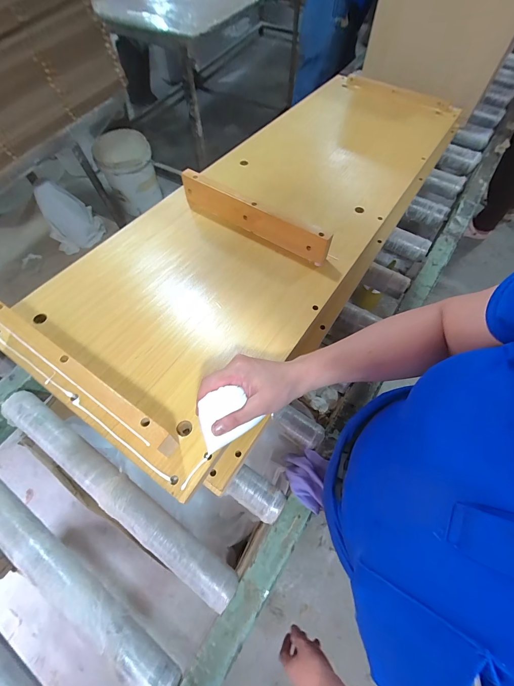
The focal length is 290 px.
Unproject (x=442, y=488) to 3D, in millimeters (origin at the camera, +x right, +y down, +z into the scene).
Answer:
(126, 98, 197)

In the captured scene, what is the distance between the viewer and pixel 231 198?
51.3 cm

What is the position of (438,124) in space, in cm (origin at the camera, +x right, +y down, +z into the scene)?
(51.1, -61.4, 82.2)

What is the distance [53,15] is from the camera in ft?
2.792

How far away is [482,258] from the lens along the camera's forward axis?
167.4 centimetres

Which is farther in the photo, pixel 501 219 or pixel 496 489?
pixel 501 219

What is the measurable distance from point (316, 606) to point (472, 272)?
1779 mm

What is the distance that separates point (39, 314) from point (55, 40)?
103.5 centimetres

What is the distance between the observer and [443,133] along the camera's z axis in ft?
2.758

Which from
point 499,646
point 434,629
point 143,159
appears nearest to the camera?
point 499,646

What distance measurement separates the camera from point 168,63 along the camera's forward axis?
6.549 ft

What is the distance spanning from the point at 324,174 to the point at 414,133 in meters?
0.366

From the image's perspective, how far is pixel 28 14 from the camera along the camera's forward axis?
0.821 metres

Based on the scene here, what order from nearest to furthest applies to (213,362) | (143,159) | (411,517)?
(411,517) < (213,362) < (143,159)

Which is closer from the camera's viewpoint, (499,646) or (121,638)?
(499,646)

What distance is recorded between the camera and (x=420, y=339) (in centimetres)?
33.5

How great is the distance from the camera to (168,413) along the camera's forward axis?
37.7 cm

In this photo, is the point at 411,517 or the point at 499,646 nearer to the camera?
the point at 499,646

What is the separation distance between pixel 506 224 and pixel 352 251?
1865 mm

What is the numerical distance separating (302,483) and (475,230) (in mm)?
1857

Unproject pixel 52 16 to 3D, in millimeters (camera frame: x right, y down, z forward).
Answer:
(-597, -951, 850)

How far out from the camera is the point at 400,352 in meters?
0.339

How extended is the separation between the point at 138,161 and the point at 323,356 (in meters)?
1.679
